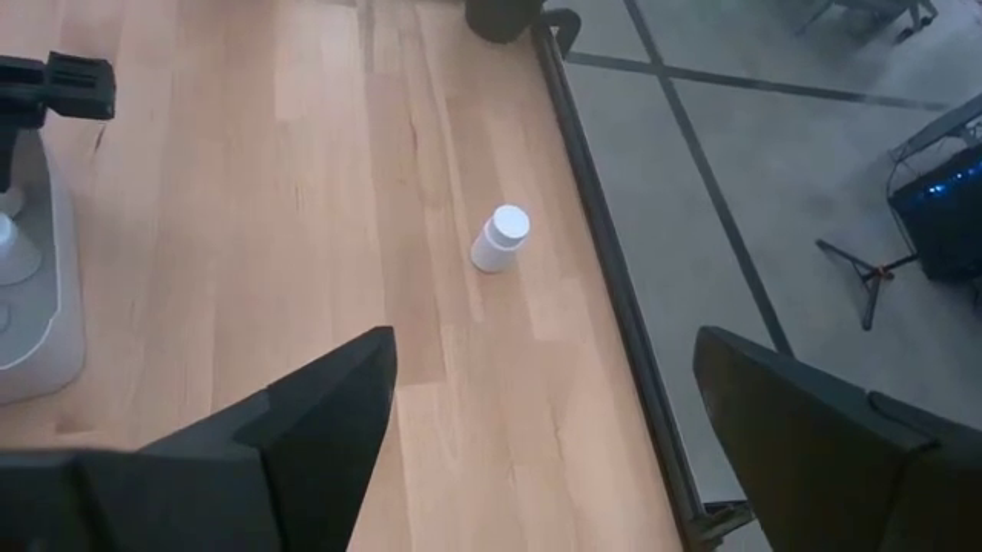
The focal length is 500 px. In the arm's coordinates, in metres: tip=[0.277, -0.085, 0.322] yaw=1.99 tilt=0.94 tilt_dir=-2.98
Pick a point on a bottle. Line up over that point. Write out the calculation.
Bottle: pixel (502, 236)
Going straight down, the gripper lands at: (364, 505)
Error right in the picture ≈ 0.089 m
Error up in the picture ≈ 0.223 m
Picture right, in the arm's axes = (cos(yaw), sin(yaw)) = (cos(1.99), sin(1.99)) = (-0.407, 0.913)
Picture up, in the arm's axes = (-sin(yaw), cos(yaw)) = (-0.913, -0.407)
Move = error right * picture right + error up * picture up = 0.089 * (-0.407, 0.913) + 0.223 * (-0.913, -0.407) = (-0.240, -0.010) m
New position = tip + move = (0.277, -0.085) + (-0.240, -0.010) = (0.037, -0.095) m
Length of the move = sqrt((-0.240)^2 + (-0.010)^2) = 0.240 m
Lined up already (within 0.02 m)? 0.240 >= 0.02, so no
